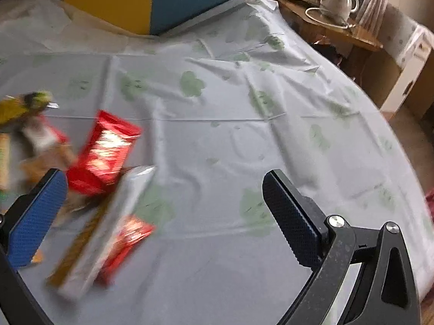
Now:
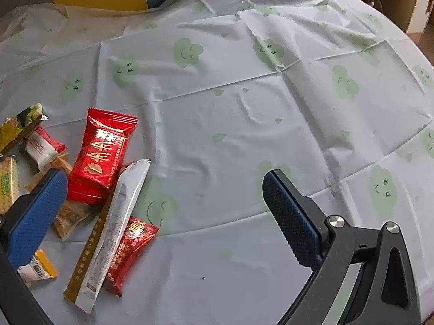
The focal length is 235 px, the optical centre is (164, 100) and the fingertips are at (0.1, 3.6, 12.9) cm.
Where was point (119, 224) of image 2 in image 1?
[119, 218]
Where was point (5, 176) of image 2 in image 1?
out of view
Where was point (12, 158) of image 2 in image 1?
[6, 135]
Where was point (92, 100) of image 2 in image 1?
[97, 103]
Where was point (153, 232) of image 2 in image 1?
[148, 231]
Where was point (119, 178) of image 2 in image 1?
[122, 178]
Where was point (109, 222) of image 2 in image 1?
[109, 216]
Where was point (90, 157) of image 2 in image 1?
[94, 154]
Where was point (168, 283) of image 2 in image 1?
[157, 279]
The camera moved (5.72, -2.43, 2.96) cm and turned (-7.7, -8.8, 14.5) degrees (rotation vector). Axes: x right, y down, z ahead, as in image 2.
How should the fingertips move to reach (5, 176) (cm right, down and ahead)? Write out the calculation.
Match in image 1: out of view, so can't triangulate
Estimated depth ≈ 24.9 cm
Right of the camera ≈ -21.2 cm
Down from the camera ≈ 10.1 cm
Offset = (right, down, depth) - fingertips = (-21.2, 10.1, 24.9) - (0.1, 3.6, 12.9) = (-21.3, 6.5, 12.0) cm
If I closed now, would that point be between the fingertips? no
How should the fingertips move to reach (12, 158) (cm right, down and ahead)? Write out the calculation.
Match in image 1: (6, 135)
Lens distortion: too large to triangulate
Estimated depth ≈ 27.5 cm
Right of the camera ≈ -21.5 cm
Down from the camera ≈ 8.1 cm
Offset = (right, down, depth) - fingertips = (-21.5, 8.1, 27.5) - (0.1, 3.6, 12.9) = (-21.6, 4.5, 14.6) cm
If I closed now, would that point be between the fingertips? no
